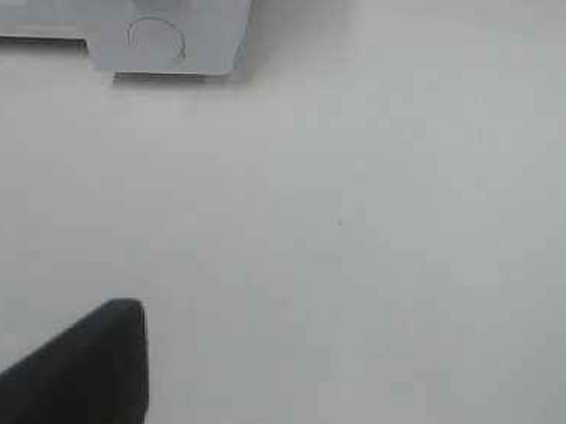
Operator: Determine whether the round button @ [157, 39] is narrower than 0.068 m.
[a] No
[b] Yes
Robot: b
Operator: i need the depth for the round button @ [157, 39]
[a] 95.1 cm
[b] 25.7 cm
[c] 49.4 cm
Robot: c
